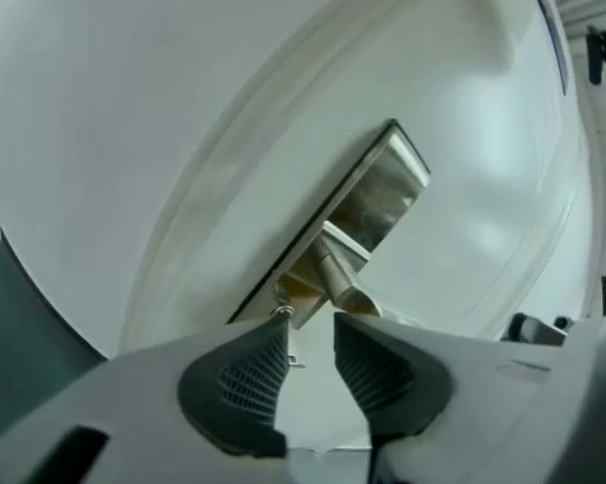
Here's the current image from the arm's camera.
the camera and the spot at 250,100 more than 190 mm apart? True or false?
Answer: false
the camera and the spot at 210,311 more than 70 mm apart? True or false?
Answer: true
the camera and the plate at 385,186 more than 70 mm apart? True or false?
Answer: true
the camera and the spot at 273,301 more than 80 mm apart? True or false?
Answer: true
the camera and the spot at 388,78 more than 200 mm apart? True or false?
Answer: false
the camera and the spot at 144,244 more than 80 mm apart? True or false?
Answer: true
